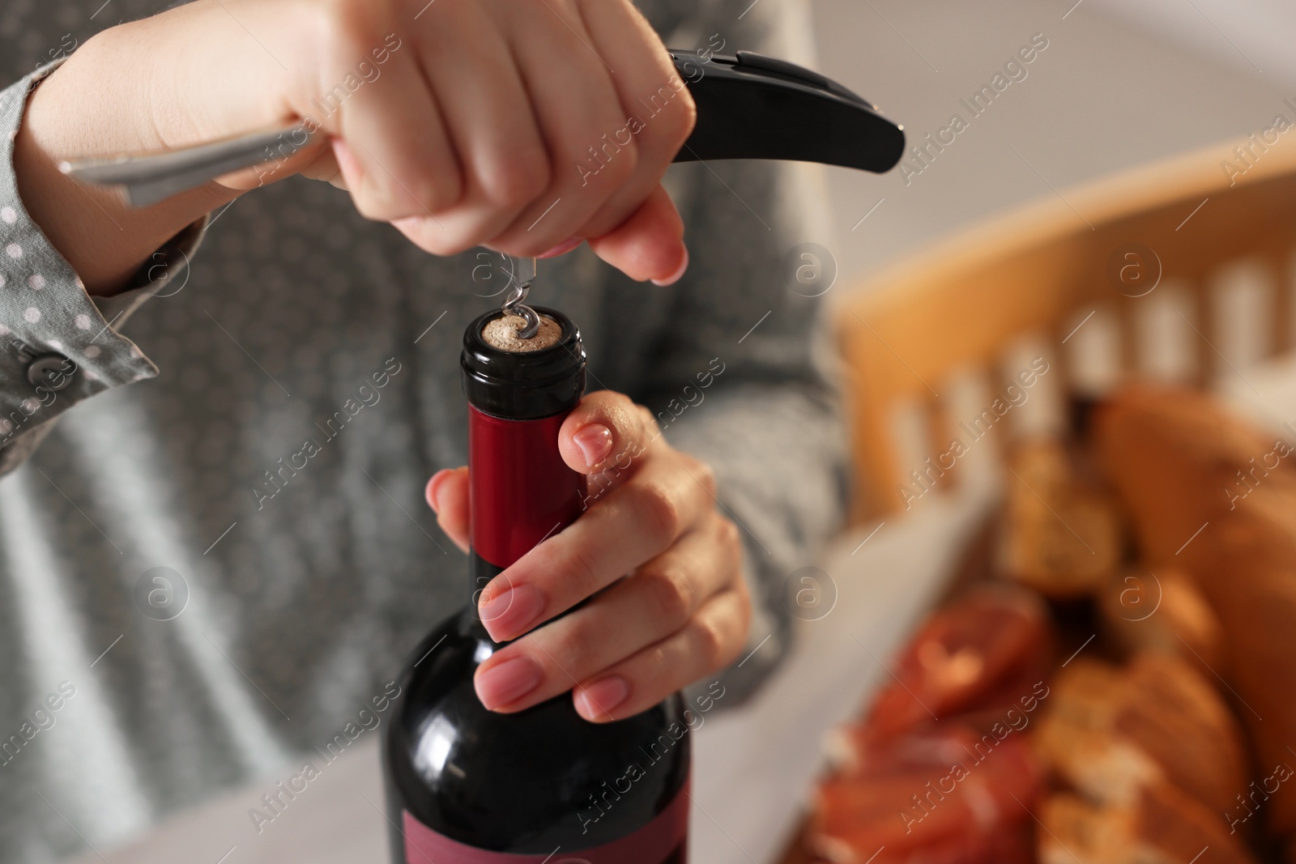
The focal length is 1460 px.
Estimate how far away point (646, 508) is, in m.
0.454
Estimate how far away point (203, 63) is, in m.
0.358
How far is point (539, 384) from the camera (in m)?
0.372
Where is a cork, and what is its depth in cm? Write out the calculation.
Location: (513, 341)
Edge pixels: (483, 334), (561, 334)
Size in the image = 561 - 483 = 78 px
Physical size ≈ 2.0 cm
Distance = focal length × physical size / size in the image = 1460 × 2.0 / 78 = 37.4 cm
